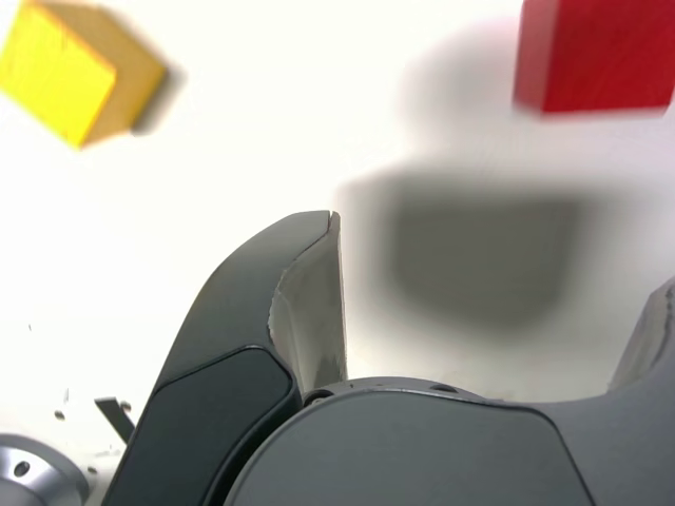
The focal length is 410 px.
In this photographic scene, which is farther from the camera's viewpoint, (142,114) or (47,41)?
(142,114)

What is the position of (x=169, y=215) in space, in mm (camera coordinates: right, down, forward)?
(-91, -21, 226)

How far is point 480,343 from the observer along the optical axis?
9.34 inches

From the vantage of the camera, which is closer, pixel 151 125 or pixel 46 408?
pixel 151 125

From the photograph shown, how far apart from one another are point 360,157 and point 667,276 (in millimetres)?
165

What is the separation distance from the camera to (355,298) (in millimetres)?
235

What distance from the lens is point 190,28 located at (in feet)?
0.59

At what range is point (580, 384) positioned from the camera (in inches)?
9.49

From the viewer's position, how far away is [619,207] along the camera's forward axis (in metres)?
0.19

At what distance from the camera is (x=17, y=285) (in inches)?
10.43

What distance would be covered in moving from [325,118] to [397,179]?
0.146 ft

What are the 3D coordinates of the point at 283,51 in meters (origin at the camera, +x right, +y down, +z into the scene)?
(-0.022, -0.089, 0.180)

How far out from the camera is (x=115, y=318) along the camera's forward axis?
26.7 centimetres

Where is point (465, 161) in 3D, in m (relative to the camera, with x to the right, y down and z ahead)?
(0.061, -0.043, 0.191)

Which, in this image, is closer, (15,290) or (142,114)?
(142,114)

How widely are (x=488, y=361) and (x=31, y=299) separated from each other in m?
0.29

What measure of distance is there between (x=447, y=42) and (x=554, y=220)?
0.10 m

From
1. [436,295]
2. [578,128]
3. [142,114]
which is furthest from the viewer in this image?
[436,295]

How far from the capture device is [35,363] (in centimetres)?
29.8

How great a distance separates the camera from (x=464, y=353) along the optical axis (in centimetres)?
24.2

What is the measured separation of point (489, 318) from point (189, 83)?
0.646ft

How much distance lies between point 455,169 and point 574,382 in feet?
0.49

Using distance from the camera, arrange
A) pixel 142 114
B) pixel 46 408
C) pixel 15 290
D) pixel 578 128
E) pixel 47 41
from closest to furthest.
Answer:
1. pixel 47 41
2. pixel 578 128
3. pixel 142 114
4. pixel 15 290
5. pixel 46 408
